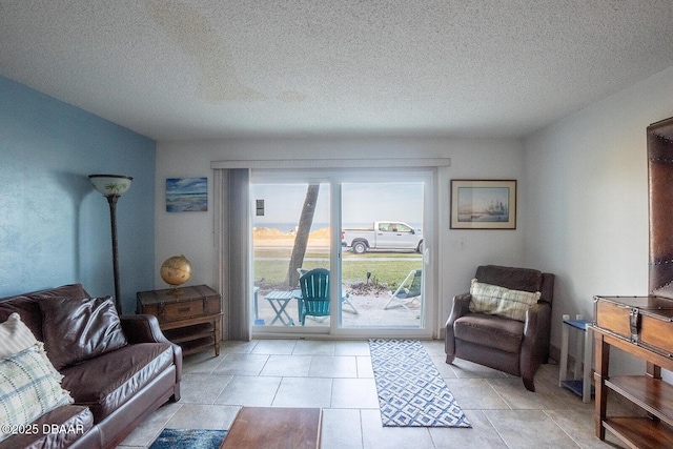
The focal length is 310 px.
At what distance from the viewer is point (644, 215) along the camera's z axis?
2.24 meters

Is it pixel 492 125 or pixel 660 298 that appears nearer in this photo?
pixel 660 298

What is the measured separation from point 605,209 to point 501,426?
74.8 inches

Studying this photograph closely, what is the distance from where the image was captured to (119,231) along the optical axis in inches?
128

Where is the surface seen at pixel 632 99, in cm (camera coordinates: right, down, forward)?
(218, -92, 232)

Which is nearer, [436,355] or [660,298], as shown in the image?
[660,298]

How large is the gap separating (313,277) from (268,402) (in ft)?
5.27

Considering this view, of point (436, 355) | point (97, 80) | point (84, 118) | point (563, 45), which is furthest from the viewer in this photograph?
point (436, 355)

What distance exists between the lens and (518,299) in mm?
2969

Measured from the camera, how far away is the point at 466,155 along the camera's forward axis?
12.2 feet

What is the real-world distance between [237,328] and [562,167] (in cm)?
393

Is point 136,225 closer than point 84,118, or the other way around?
point 84,118

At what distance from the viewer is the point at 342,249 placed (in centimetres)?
387

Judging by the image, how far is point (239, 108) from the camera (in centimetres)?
277

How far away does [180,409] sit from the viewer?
7.79ft

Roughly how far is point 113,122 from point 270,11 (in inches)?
101

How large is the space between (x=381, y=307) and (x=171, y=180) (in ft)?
9.91

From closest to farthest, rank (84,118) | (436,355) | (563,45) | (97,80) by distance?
(563,45) → (97,80) → (84,118) → (436,355)

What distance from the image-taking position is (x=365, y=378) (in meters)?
2.85

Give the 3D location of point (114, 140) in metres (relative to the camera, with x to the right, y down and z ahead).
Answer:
(-2.25, -0.85, 3.18)

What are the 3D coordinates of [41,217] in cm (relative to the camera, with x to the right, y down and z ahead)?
(-229, -6, 244)

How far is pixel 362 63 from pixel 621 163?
216 centimetres

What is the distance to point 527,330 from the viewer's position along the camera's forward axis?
2.66 metres
